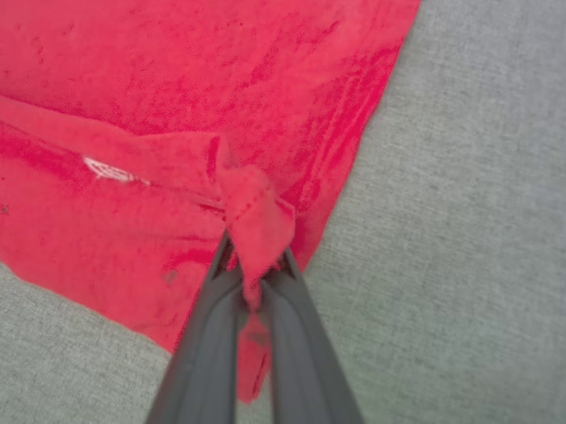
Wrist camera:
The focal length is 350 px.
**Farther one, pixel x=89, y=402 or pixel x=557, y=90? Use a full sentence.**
Depth comparison of pixel x=89, y=402 and pixel x=557, y=90: the farther is pixel x=557, y=90.

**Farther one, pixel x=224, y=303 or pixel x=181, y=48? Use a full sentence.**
Depth comparison of pixel x=224, y=303 and pixel x=181, y=48: the farther is pixel x=181, y=48.

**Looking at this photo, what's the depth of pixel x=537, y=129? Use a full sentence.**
Measured from the camera, pixel x=537, y=129 is 16.6 centimeters away.

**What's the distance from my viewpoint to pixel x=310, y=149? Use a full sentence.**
The distance between the lens and pixel x=310, y=149 is 15.5 centimeters.

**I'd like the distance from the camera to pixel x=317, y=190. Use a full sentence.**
The camera sees pixel x=317, y=190 at a depth of 15.2 centimeters.

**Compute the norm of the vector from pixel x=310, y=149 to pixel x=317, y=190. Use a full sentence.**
Between pixel x=310, y=149 and pixel x=317, y=190, the distance is 1.9 centimeters.

